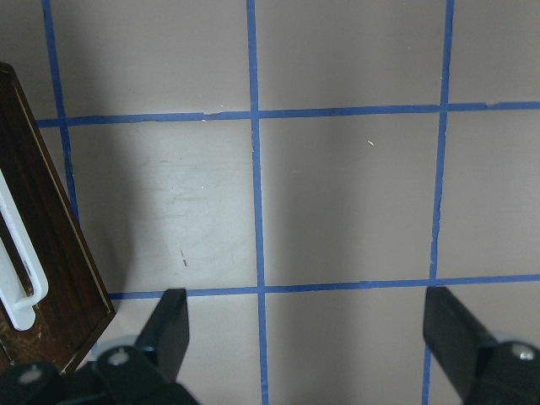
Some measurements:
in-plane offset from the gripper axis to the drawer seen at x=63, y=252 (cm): 26.6 left, then 8.3 down
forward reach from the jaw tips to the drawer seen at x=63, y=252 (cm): 28.3
